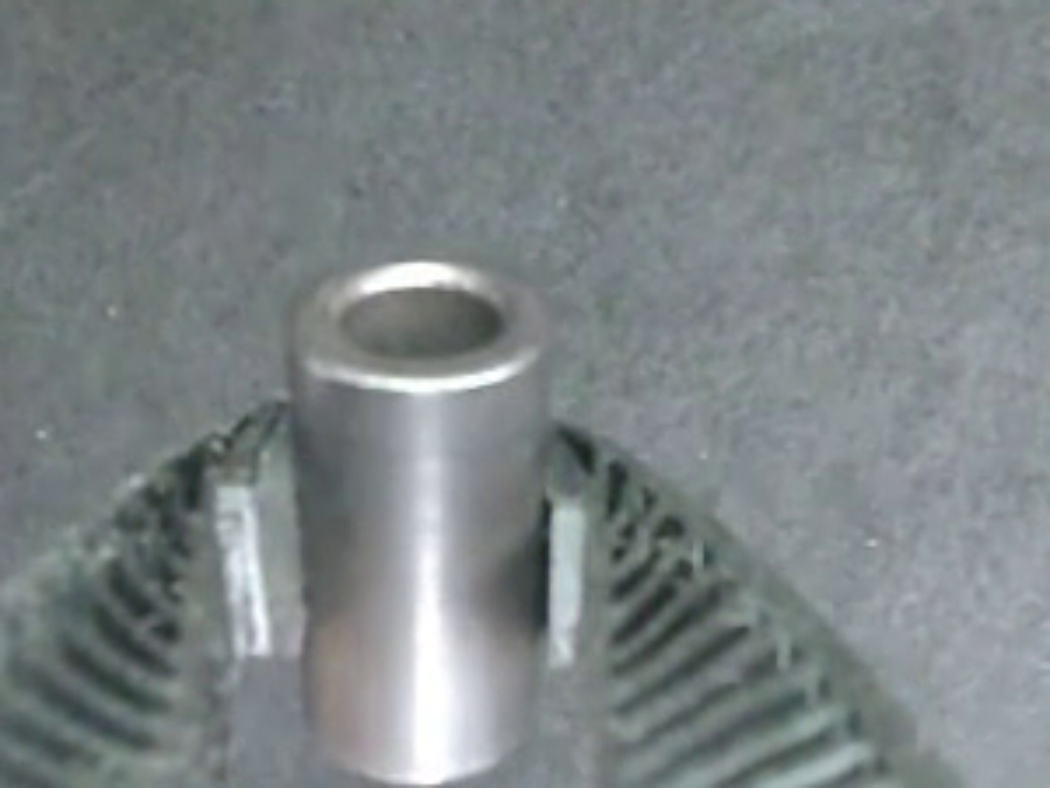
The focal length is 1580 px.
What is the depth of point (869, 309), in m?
0.197
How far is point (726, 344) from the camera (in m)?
0.198
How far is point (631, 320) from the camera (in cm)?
19.7
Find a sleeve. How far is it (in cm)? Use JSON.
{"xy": [418, 443], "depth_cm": 11.2}
